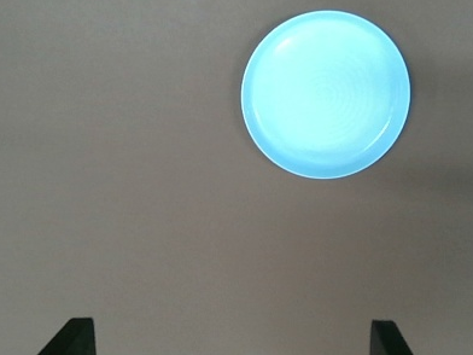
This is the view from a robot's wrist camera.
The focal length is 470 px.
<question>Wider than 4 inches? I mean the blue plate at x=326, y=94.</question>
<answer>Yes</answer>
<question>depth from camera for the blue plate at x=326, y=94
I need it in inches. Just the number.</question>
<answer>20.9</answer>
